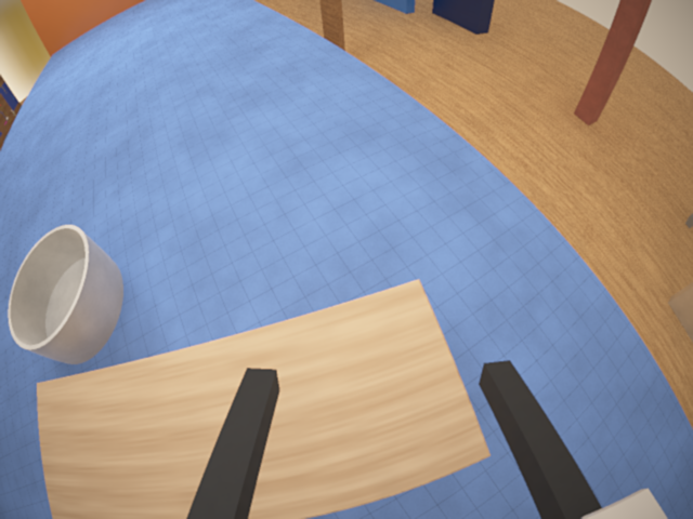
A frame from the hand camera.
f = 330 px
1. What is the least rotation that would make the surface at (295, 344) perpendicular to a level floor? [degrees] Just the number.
90
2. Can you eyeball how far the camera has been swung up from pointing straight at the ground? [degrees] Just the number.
29
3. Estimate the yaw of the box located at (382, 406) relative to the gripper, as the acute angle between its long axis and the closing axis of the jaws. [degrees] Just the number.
17
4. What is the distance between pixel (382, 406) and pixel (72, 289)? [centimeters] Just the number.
27.3
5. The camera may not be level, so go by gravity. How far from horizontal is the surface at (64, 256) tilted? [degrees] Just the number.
87
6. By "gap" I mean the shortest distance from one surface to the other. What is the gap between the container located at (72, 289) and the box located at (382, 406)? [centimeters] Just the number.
3.0
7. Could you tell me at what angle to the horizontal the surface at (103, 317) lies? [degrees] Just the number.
87
